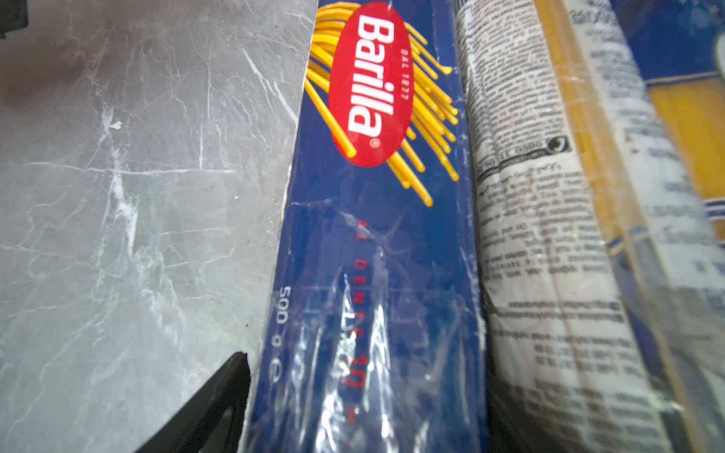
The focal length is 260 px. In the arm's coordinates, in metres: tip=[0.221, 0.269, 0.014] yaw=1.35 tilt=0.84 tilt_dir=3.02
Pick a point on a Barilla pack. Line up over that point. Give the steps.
Barilla pack: pixel (371, 369)
Spot straight below the gripper: (351, 364)
Offset right in the picture ~ 0.008 m
Offset up in the picture ~ 0.004 m
Picture right, in the arm's axes = (cos(yaw), sin(yaw)) = (cos(1.35), sin(1.35)) = (0.219, 0.976)
Picture up, in the arm's axes = (-sin(yaw), cos(yaw)) = (-0.976, 0.219)
Move = offset right * picture right + offset up * picture up = 0.008 * (0.219, 0.976) + 0.004 * (-0.976, 0.219) = (-0.002, 0.009) m
Goal = tip + move = (0.221, 0.269) + (-0.002, 0.009) = (0.219, 0.278) m
Length of the move = sqrt((-0.002)**2 + 0.009**2) = 0.009 m
Lined up to begin with (within 0.02 m)? 0.009 < 0.02, so yes
